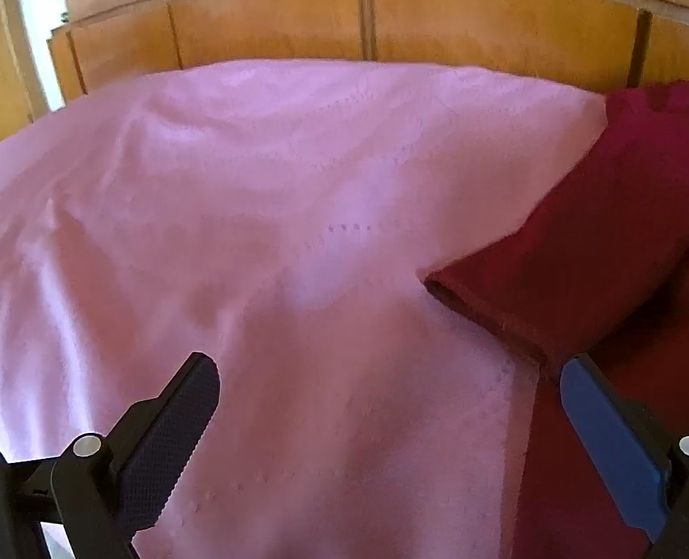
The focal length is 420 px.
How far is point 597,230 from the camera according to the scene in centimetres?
20.7

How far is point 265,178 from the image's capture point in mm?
309

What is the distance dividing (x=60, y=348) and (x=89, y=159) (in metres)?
0.26

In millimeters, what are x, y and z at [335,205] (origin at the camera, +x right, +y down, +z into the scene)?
(-6, -48, 274)

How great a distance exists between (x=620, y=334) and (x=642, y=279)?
0.03 metres

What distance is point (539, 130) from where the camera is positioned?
0.32 m

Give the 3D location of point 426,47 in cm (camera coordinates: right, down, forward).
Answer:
(10.3, -30.4, 48.4)

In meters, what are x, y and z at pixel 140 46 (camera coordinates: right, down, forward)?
(-0.398, -0.423, 0.634)

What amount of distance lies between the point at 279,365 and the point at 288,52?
0.53m

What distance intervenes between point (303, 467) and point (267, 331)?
7.3 centimetres

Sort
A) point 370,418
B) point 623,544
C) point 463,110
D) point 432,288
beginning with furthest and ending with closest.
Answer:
point 463,110, point 432,288, point 370,418, point 623,544

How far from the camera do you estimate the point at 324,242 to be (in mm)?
248

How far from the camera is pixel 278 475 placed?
0.15 m

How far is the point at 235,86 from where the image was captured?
0.46 metres

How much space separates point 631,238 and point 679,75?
38.6 cm

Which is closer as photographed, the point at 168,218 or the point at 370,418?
the point at 370,418

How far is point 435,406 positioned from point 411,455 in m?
0.02

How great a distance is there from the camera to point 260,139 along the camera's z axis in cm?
35.8

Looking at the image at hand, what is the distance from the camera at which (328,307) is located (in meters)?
0.21

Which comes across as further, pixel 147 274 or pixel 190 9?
pixel 190 9

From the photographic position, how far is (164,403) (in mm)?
87

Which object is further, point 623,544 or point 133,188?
point 133,188

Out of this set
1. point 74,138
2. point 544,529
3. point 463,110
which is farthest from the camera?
point 74,138
